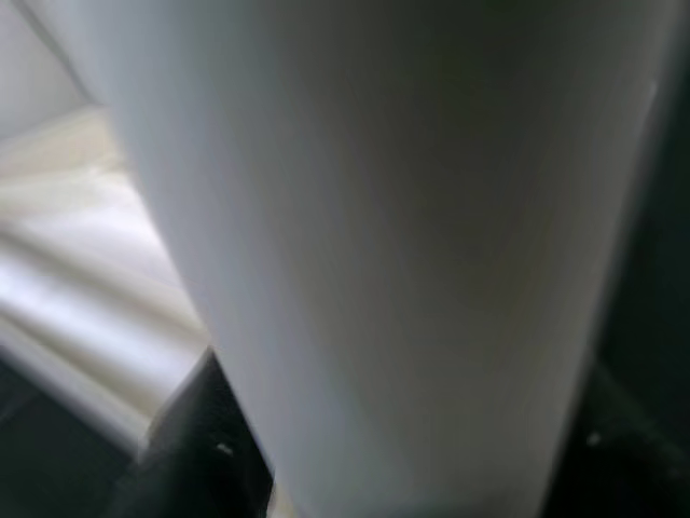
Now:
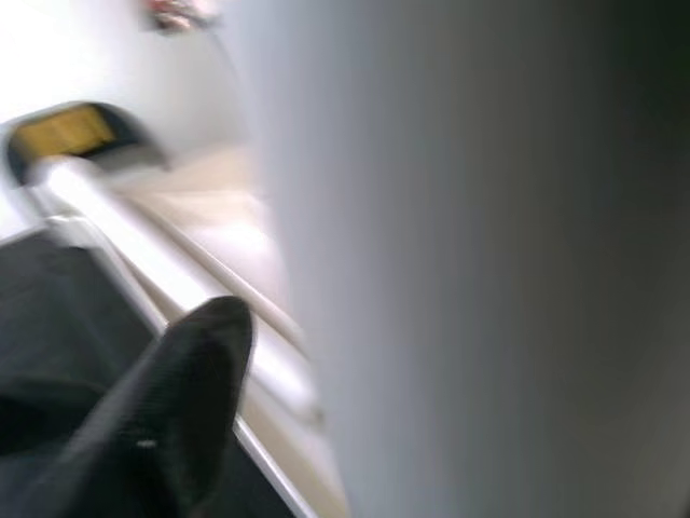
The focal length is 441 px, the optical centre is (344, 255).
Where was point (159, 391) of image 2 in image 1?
on the gripper
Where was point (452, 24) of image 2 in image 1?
out of view
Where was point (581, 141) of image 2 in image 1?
out of view
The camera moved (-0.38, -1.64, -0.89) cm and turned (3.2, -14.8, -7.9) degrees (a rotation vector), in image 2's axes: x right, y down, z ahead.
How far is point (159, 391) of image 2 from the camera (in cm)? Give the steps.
In image 1: it moves with the camera, so can't triangulate
Depth ≈ 6.3 cm
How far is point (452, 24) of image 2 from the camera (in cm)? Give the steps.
In image 1: out of view, so can't triangulate
Depth ≈ 8.4 cm
